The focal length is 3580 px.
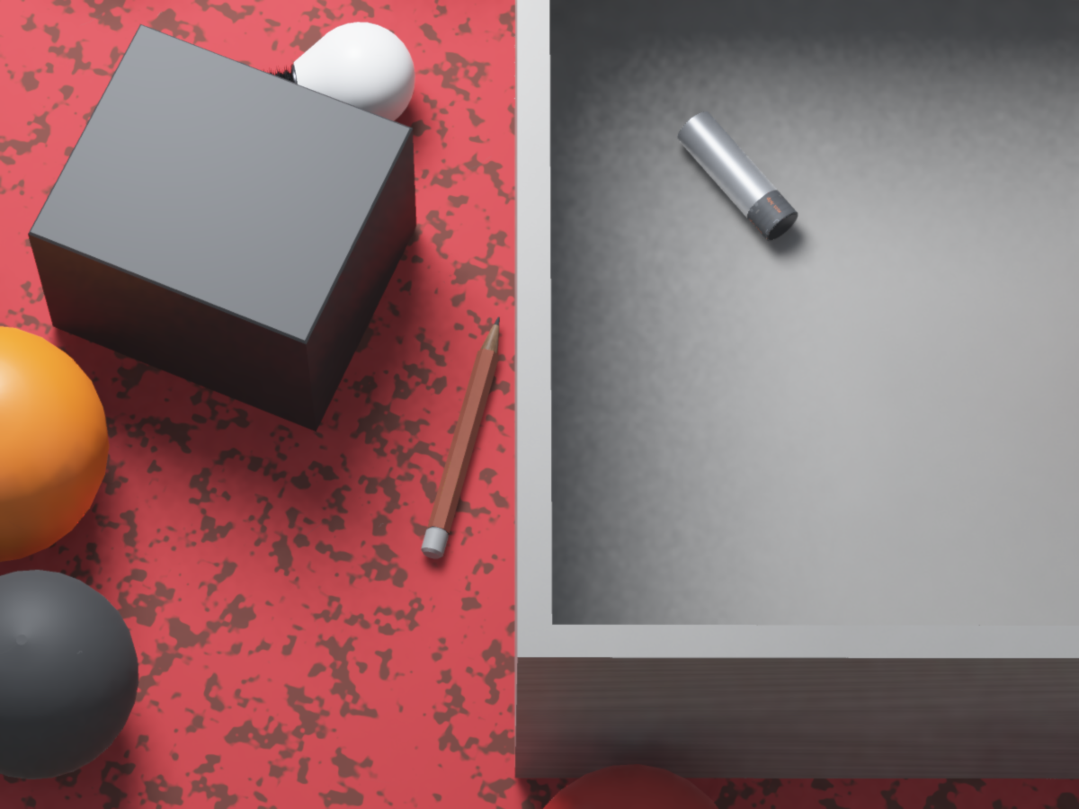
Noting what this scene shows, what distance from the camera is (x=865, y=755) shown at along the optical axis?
1.148 m

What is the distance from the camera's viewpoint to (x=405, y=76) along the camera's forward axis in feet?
4.064

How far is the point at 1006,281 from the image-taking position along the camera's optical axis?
4.063 feet

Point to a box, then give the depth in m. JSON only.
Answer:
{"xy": [227, 226], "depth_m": 1.164}

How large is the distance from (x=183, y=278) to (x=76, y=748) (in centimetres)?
15.5

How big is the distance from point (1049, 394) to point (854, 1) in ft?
0.541

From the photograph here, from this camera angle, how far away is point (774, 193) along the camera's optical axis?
1.236 metres

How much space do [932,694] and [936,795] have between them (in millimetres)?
87

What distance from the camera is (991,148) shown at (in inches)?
49.56

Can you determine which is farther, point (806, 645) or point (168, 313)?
point (168, 313)

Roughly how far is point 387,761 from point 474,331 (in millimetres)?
157

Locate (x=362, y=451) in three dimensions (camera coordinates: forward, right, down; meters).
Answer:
(1.214, -0.060, 0.016)

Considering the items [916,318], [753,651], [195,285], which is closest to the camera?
[753,651]

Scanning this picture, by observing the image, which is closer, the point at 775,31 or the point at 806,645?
the point at 806,645

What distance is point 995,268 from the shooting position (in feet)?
4.070

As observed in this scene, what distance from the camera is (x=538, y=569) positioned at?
1070mm

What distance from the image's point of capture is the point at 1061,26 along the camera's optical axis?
50.33 inches

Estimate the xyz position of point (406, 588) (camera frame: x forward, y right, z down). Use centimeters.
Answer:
(119.4, -4.4, 6.1)

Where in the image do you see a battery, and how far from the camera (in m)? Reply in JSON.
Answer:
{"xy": [737, 175], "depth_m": 1.238}
